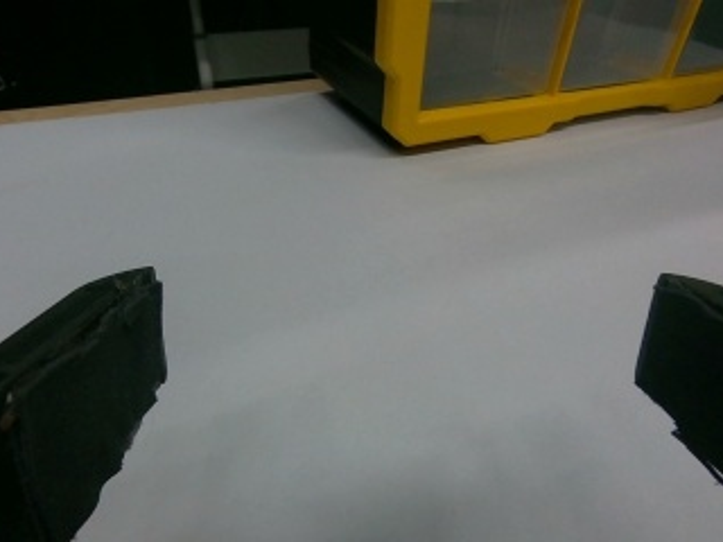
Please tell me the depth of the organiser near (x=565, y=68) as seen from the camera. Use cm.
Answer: 35.3 cm
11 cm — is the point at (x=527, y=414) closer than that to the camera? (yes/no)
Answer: no
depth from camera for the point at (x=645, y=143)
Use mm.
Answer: 357 mm
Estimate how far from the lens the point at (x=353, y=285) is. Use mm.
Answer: 215 mm
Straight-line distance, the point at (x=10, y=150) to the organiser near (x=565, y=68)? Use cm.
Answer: 38.0 cm
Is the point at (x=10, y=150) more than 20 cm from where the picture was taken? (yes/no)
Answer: yes
